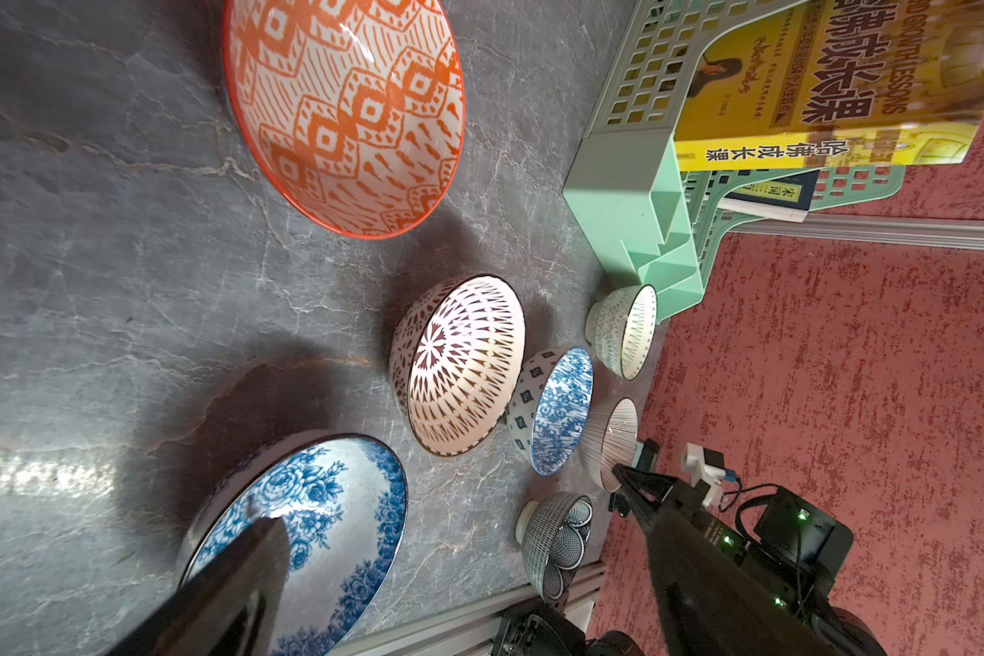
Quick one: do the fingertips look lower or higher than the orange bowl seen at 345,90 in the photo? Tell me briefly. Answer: In the photo, the fingertips appear lower than the orange bowl seen at 345,90.
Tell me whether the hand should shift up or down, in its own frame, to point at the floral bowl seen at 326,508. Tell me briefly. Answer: Move the gripper down.
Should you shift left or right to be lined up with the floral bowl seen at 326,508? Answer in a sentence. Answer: The lateral correction needed for the floral bowl seen at 326,508 is to the left.
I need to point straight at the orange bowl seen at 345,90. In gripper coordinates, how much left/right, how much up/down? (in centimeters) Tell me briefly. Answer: Shift 6.3 cm left and 8.8 cm up.
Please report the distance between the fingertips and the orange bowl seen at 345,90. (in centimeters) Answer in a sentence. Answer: The orange bowl seen at 345,90 lies roughly 20.6 cm from the fingertips.
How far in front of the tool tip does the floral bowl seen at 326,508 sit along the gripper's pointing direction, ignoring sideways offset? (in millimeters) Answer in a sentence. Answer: Measured along the approach axis, the fingertips are short of the floral bowl seen at 326,508 by 104 mm.
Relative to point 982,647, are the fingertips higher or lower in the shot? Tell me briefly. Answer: The fingertips are higher in the shot.
